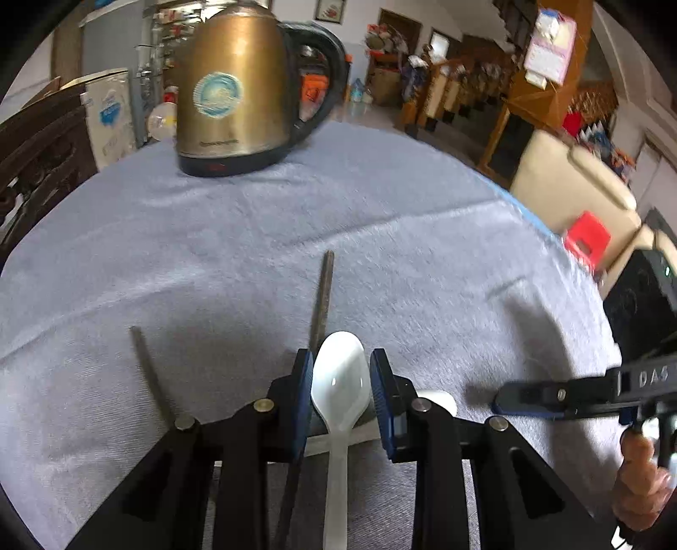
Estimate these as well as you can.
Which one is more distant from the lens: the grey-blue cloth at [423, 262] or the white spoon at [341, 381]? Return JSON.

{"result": "grey-blue cloth"}

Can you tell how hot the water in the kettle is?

No, I can't tell from a photo.

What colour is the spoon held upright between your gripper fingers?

White.

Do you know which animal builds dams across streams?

The beaver.

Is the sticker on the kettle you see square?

No, it's round.

